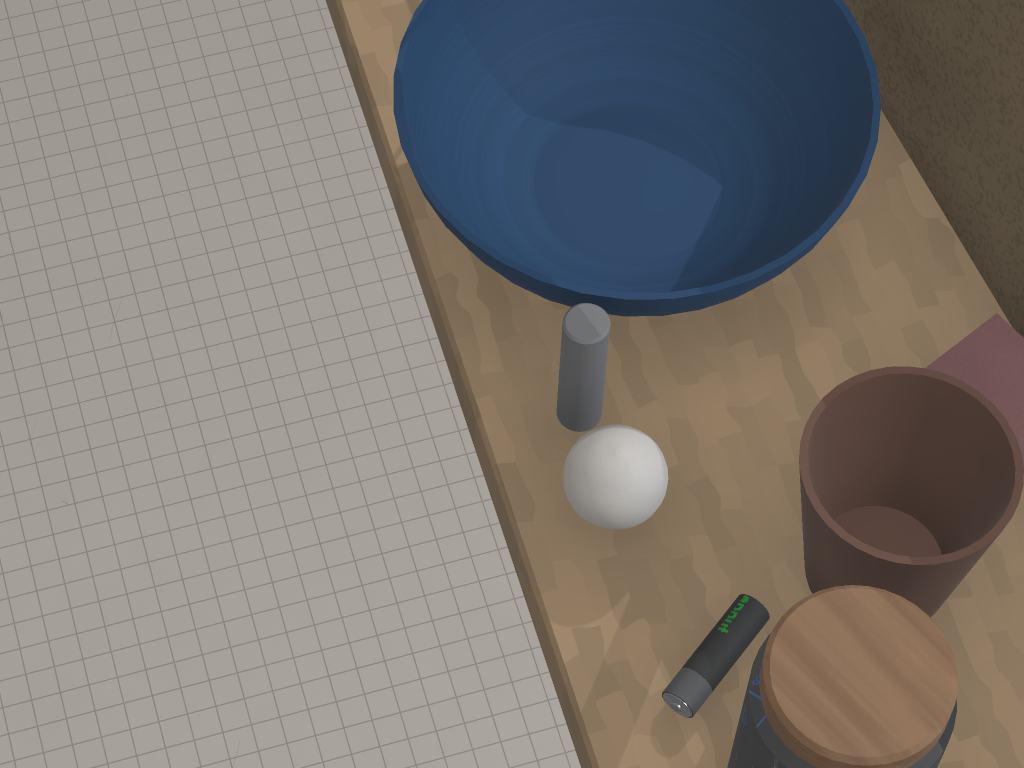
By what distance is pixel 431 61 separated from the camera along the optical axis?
40.84 inches

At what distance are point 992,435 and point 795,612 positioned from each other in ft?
0.43

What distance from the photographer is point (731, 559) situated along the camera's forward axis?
3.225 ft

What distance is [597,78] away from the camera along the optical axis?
1084mm

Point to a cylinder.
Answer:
(582, 366)

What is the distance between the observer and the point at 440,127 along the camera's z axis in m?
1.04

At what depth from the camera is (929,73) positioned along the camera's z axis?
3.373 feet

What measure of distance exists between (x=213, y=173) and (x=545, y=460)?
3.151ft

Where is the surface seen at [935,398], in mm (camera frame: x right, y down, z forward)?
(153, 5, 934)

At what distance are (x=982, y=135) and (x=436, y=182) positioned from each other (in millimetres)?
213

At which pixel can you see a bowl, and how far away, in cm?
[637, 140], 107.3 cm

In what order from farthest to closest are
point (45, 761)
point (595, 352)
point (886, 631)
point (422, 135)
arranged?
point (45, 761) → point (422, 135) → point (595, 352) → point (886, 631)

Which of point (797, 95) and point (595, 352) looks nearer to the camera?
point (595, 352)

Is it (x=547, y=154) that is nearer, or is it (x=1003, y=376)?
(x=1003, y=376)

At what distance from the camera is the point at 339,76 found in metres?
1.96

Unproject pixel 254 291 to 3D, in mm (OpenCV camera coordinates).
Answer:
(-186, -67, 1865)

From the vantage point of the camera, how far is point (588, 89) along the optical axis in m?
1.08

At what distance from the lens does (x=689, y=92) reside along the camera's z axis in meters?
1.08

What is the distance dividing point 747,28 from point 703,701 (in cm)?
29.2
